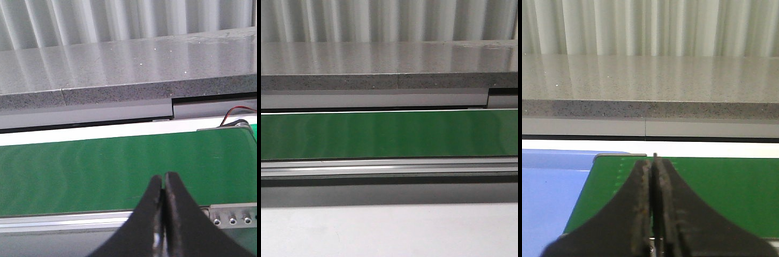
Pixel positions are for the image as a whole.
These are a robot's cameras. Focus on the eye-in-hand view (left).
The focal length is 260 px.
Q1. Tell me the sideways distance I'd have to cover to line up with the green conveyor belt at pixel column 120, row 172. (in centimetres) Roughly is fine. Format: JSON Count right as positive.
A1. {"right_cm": -5}

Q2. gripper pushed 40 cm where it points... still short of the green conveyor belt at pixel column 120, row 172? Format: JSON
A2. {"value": false}

